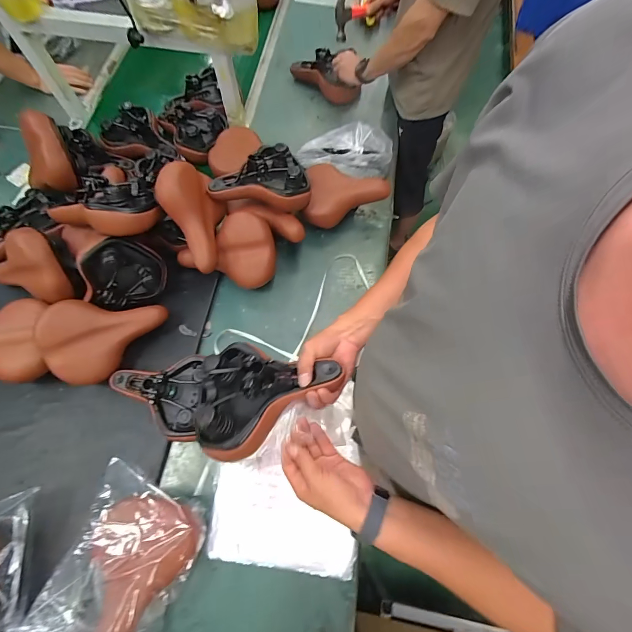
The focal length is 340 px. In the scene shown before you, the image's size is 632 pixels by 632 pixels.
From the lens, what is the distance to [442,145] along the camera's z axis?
1892mm

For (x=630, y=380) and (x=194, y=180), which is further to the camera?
(x=194, y=180)

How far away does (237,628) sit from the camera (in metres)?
0.661

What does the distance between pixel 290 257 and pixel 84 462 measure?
68.8cm

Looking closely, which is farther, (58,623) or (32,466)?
(32,466)

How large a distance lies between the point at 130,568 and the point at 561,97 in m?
0.843

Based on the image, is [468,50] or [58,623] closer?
[58,623]

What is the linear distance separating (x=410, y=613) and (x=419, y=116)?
4.717 feet

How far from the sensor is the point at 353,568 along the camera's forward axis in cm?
68.6

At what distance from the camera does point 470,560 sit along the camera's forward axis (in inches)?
14.34

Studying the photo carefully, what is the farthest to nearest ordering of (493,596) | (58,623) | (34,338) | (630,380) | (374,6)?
1. (374,6)
2. (34,338)
3. (58,623)
4. (493,596)
5. (630,380)

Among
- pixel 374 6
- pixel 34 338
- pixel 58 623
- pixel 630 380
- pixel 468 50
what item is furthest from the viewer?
pixel 374 6

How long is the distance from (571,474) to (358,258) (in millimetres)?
814

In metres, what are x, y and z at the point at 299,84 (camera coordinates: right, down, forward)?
(-0.056, -0.805, 1.207)

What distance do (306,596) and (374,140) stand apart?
1.173m

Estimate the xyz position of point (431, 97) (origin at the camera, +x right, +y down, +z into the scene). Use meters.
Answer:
(0.334, -0.631, 0.988)

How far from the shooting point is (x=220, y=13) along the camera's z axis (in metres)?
0.817

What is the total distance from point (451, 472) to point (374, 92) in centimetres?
125.3

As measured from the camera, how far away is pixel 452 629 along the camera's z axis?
0.882 meters

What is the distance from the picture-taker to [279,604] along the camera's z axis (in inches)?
26.54

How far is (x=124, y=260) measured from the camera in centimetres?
79.9

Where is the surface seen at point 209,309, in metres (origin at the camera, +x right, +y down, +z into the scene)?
(-0.279, -0.016, 0.908)

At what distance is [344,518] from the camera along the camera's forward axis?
1.395 feet
